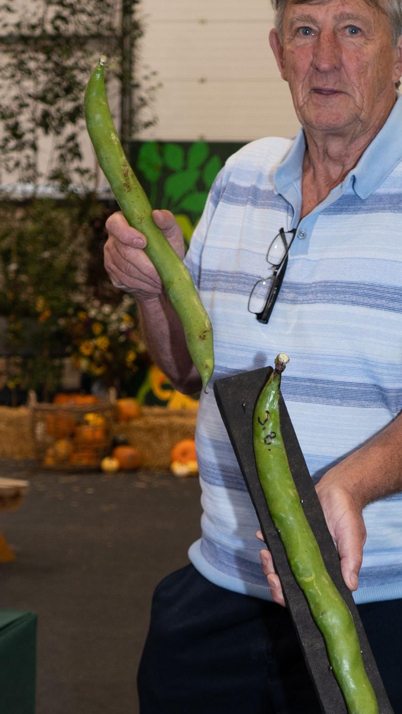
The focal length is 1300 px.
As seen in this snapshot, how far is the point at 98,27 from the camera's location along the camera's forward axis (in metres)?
10.1

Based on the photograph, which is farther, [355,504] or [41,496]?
[41,496]

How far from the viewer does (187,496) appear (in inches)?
275

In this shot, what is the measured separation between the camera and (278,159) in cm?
150

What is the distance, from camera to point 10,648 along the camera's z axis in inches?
82.5

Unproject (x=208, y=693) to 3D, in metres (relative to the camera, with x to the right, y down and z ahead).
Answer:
(0.01, 0.37, 1.41)

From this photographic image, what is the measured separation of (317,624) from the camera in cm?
93

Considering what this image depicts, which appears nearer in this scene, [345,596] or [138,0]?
[345,596]

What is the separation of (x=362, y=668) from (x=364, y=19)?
0.71m

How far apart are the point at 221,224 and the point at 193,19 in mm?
9068

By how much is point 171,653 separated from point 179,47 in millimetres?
9217

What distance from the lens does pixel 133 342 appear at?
9002 millimetres

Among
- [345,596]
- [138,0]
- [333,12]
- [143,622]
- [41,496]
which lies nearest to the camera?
[345,596]

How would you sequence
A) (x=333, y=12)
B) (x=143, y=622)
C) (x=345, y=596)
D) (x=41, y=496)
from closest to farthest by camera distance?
(x=345, y=596), (x=333, y=12), (x=143, y=622), (x=41, y=496)

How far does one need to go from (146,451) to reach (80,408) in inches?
19.3

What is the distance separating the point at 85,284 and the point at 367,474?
835 cm

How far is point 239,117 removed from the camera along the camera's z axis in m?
10.2

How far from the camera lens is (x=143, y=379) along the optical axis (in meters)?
9.38

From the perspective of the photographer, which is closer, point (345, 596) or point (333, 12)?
point (345, 596)

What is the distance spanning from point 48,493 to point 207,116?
4189 millimetres

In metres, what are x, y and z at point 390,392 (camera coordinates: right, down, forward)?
(0.19, 0.04, 1.33)

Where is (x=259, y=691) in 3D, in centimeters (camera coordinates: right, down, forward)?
(6, 36, 140)

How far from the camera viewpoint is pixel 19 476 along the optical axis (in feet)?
25.2
